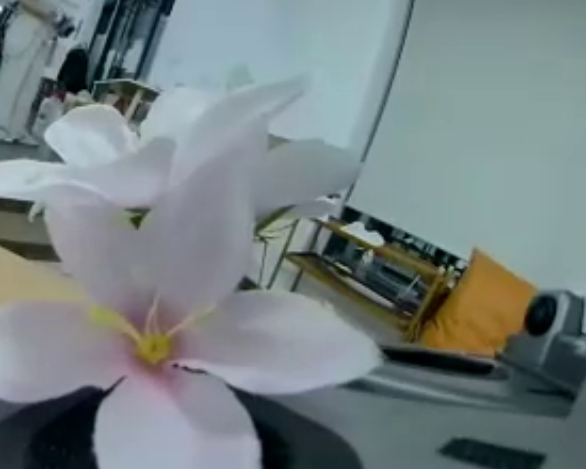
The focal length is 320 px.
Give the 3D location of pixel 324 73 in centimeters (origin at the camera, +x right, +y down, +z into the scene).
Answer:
(24.3, -95.3, 191.7)

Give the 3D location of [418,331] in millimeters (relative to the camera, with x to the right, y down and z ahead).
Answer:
(501, 372, 1338)

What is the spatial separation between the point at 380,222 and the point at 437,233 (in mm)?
320

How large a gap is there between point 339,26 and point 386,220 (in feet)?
3.86

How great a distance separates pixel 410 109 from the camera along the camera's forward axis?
186.6 centimetres

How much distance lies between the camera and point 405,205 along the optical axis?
6.097ft

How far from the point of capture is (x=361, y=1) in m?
1.78

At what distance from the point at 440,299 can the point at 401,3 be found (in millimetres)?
1619

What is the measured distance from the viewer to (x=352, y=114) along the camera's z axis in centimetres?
182.1

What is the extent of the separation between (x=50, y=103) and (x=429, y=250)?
333.9cm

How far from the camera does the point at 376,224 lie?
197.7 cm

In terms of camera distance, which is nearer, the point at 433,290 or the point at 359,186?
the point at 433,290

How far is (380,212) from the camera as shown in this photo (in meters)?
1.93

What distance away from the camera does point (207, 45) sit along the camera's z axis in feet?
8.13

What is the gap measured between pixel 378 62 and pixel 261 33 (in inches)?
37.69

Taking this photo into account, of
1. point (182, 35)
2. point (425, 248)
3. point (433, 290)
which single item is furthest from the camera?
point (182, 35)

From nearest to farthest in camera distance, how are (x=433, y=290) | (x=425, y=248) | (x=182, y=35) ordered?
(x=433, y=290)
(x=425, y=248)
(x=182, y=35)

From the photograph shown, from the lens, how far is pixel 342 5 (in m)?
1.85

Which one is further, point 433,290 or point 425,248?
point 425,248

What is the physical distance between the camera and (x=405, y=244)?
6.149 ft

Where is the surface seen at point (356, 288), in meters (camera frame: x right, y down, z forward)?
(0.286, 0.239, 1.536)

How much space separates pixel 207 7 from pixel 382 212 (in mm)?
2347
